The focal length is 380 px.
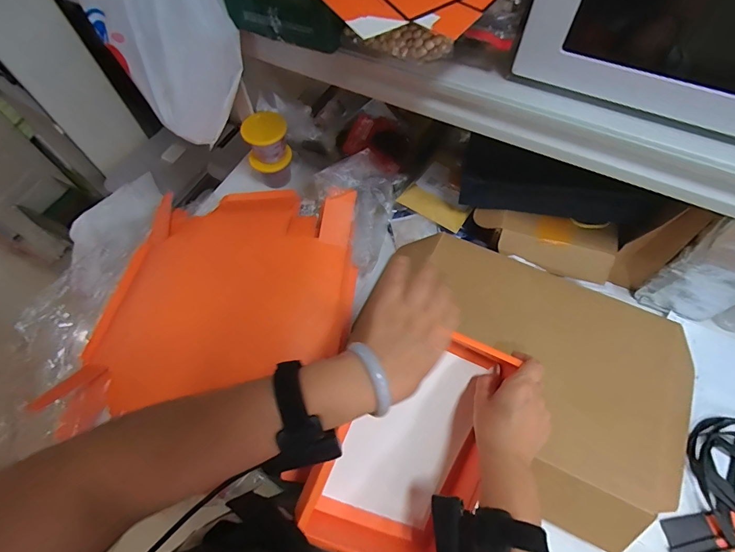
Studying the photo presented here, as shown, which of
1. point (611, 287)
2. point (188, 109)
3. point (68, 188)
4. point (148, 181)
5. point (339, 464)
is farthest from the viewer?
point (68, 188)

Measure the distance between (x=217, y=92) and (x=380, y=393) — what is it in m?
0.489

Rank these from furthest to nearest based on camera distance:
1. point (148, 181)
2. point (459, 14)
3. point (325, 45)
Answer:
1. point (148, 181)
2. point (325, 45)
3. point (459, 14)

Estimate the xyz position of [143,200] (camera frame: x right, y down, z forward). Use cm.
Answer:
(-79.6, -26.8, 136.1)

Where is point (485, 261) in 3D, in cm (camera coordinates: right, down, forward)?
(18.6, -2.2, 60.2)

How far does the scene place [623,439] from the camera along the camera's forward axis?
1.479ft

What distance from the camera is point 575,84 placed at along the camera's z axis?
1.476 feet

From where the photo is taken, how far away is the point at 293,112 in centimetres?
72.3

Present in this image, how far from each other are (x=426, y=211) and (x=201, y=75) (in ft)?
1.337

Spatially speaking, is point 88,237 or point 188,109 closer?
point 188,109

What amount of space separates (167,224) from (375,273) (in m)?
0.429

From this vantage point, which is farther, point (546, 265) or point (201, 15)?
point (546, 265)

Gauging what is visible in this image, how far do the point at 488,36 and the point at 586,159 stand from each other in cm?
21.0

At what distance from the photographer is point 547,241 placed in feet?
1.972

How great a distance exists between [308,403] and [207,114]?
0.469 m

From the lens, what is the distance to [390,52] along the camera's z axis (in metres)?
0.494

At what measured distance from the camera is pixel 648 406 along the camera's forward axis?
47.3cm

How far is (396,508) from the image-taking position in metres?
0.448

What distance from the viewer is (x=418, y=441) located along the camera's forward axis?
45.4cm

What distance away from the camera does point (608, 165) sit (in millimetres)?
509

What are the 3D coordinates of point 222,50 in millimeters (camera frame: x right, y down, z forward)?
(-198, -309, 526)

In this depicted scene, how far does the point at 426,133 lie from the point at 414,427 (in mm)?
562

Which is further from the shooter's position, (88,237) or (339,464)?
(88,237)
